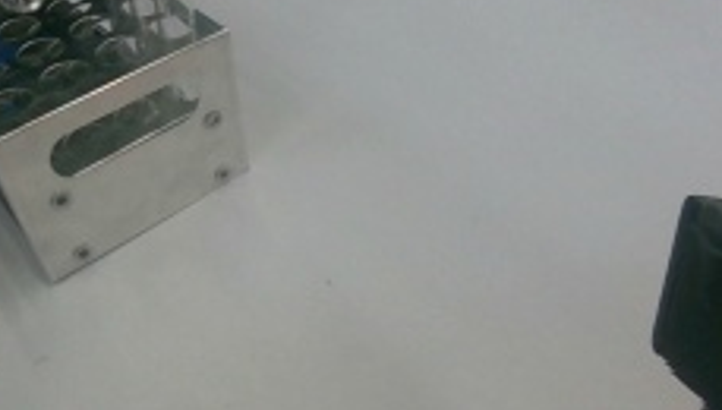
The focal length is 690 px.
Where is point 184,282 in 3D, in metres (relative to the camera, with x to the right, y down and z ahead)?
(-0.071, 0.031, 0.267)

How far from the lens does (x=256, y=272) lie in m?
0.27

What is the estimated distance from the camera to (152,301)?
0.855 ft

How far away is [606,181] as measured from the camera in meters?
0.30

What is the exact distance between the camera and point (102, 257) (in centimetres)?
27.7

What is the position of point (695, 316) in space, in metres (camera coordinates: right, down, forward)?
(0.038, 0.013, 0.084)

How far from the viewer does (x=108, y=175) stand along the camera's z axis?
25.6cm

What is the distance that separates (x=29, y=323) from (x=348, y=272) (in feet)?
0.42

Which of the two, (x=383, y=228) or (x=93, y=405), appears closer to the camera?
(x=93, y=405)

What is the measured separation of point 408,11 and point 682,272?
1.109 feet

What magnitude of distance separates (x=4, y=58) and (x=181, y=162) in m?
0.08

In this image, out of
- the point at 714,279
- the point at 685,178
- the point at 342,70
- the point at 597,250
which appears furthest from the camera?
the point at 342,70

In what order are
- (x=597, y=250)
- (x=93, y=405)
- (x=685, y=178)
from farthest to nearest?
(x=685, y=178)
(x=597, y=250)
(x=93, y=405)

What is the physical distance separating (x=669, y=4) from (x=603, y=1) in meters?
0.03

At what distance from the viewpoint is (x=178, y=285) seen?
10.49 inches

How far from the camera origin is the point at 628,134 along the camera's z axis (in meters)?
0.32

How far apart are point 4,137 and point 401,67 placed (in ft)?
0.68

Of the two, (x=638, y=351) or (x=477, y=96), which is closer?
(x=638, y=351)

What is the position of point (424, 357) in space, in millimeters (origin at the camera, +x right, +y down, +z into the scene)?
(21, 54, 243)

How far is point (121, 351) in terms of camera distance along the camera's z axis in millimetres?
244

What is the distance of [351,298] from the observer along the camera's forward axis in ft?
0.86

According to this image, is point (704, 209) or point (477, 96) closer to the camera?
point (704, 209)

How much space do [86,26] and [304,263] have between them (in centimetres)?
12.9
